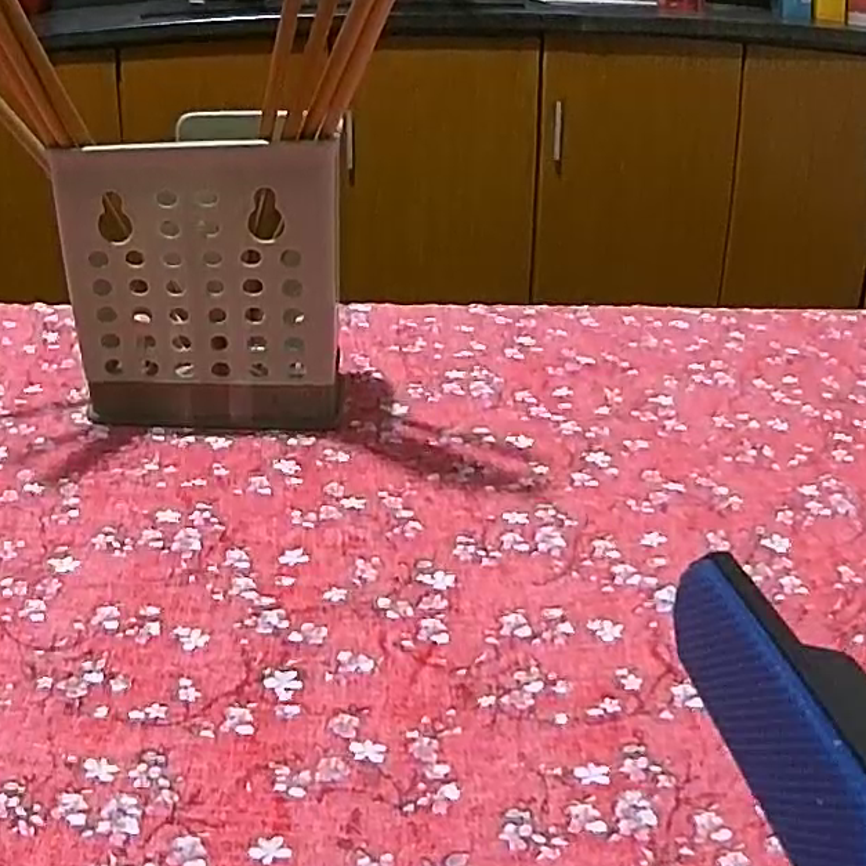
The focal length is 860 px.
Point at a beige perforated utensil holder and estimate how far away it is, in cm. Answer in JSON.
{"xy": [198, 252], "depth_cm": 38.3}
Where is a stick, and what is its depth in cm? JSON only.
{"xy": [274, 83], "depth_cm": 34.4}
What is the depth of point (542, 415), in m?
0.426
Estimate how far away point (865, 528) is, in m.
0.315
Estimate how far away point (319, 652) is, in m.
0.277
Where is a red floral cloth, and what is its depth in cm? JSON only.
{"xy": [328, 850], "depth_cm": 20.4}
